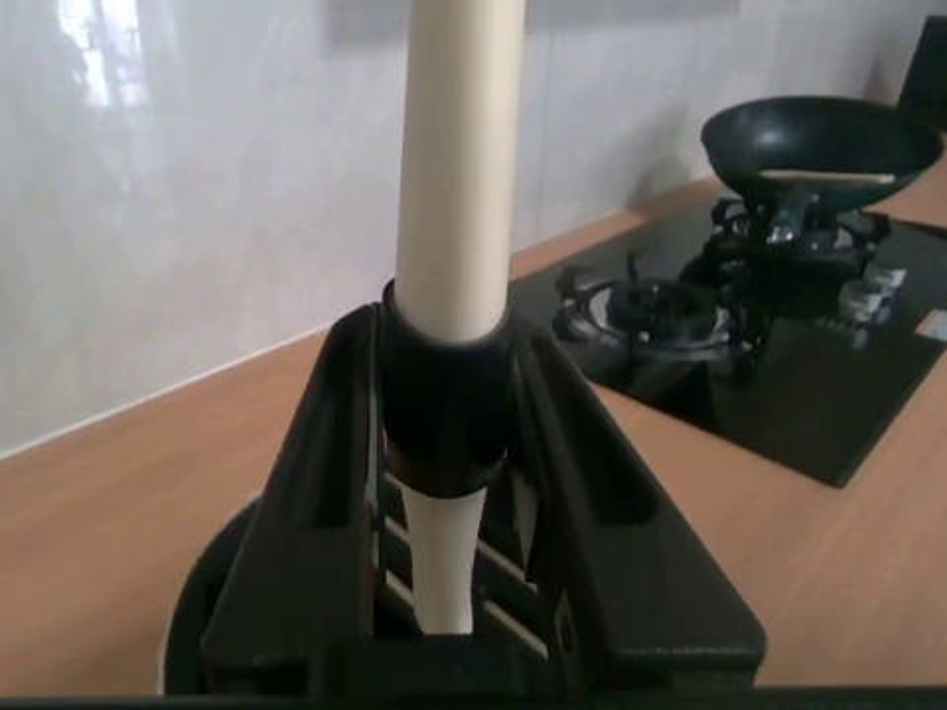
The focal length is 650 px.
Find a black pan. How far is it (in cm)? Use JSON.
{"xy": [813, 135], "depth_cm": 97.5}
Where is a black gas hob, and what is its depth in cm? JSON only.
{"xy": [774, 338], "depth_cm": 67.4}
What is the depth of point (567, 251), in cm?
95.6
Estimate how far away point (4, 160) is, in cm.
48.8
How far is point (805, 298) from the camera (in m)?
0.739
